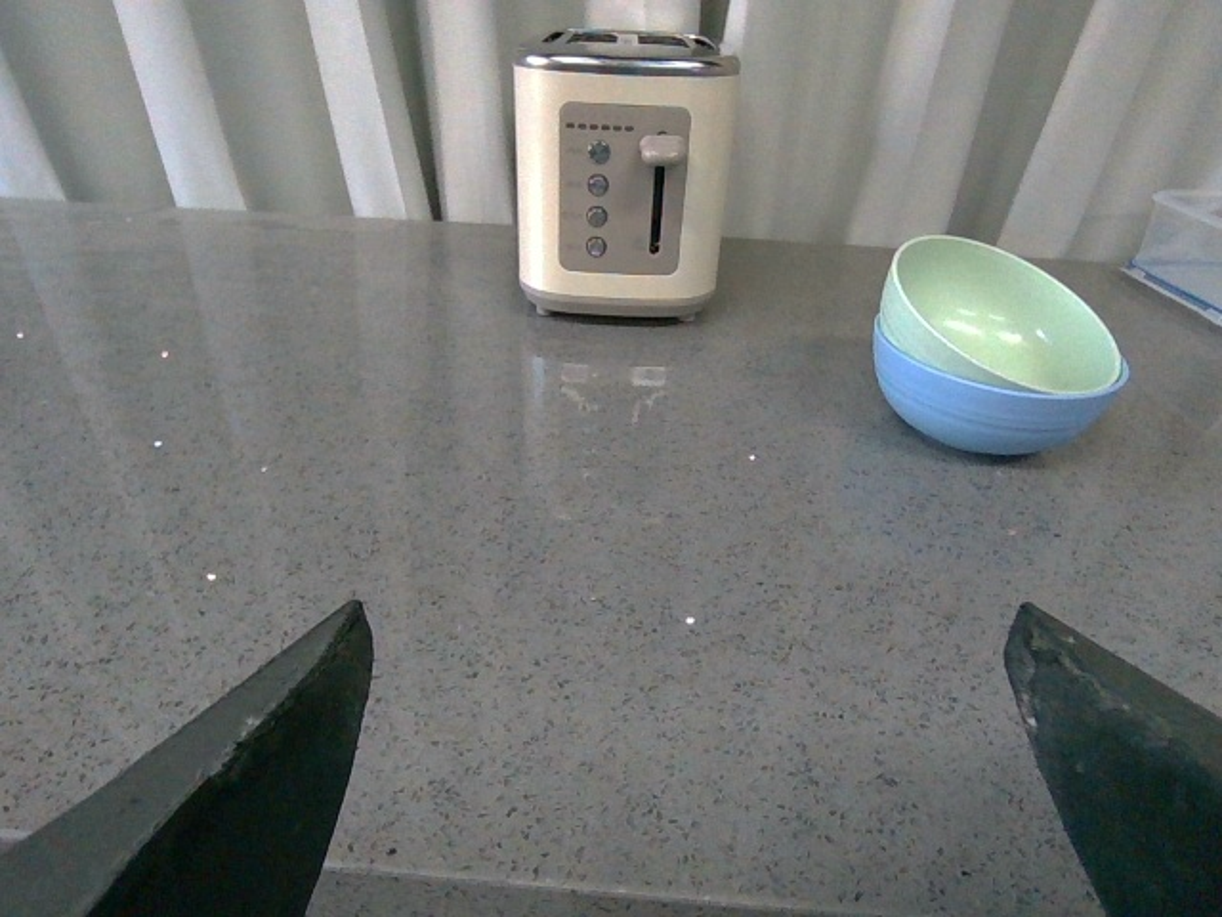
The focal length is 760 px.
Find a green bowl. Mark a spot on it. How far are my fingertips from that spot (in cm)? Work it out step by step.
Where the fingertips would meet: pixel (677, 630), depth ≈ 10.2 cm
Green bowl: pixel (978, 314), depth ≈ 47.7 cm
Ahead = object depth − fingertip depth = 47.7 − 10.2 = 37.5 cm
Right of the fingertips ≈ 22.3 cm
Down from the fingertips ≈ -12.0 cm
Total distance = √(ahead² + right² + down²) = √(37.5² + 22.3² + (-12.0)²) = 45.2 cm
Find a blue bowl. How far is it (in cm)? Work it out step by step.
Position in the image: (969, 415)
Edges: (877, 378), (1101, 415)
Size in the image = √((1101 − 877)² + (415 − 378)²) = 227 px
Actual size ≈ 11.5 cm
Depth = focal length × actual size / size in the image = 760 × 11.5 / 227 = 38.5 cm
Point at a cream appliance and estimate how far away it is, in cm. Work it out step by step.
Position in the image: (625, 113)
Edges: (518, 169), (726, 177)
Size in the image = √((726 − 518)² + (177 − 169)²) = 208 px
Actual size ≈ 14.1 cm
Depth = focal length × actual size / size in the image = 760 × 14.1 / 208 = 51.5 cm
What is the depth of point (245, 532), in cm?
34.9
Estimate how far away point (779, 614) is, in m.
0.316
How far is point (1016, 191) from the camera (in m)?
0.754
